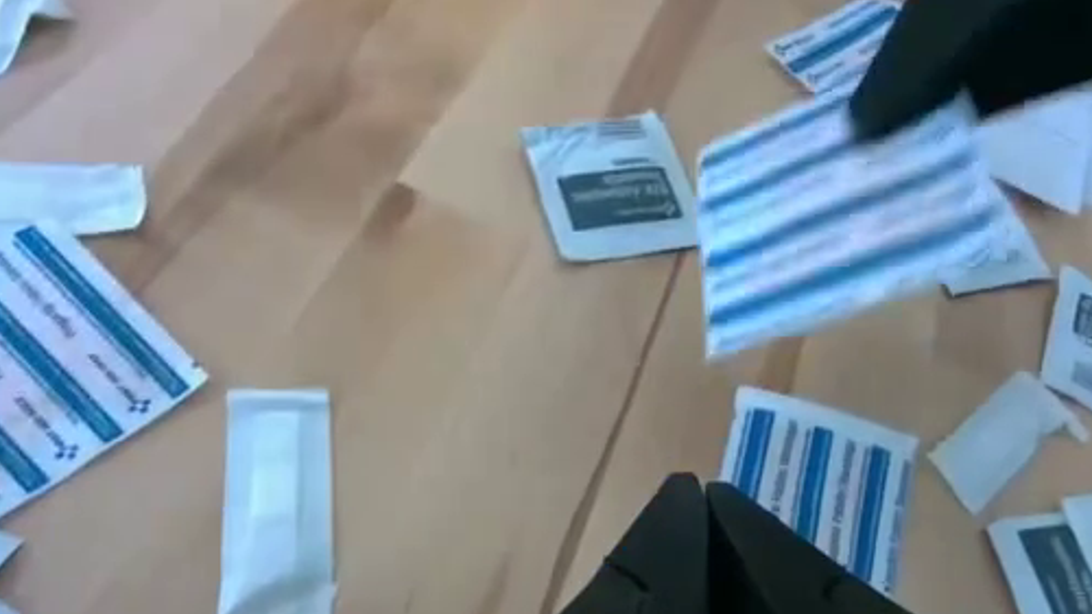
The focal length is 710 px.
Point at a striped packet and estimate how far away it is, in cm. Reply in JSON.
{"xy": [817, 464], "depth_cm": 20.0}
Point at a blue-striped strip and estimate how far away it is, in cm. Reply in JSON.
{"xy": [40, 250], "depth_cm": 16.7}
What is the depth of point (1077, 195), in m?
0.29
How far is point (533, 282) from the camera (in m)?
0.20
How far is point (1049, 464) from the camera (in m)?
0.22
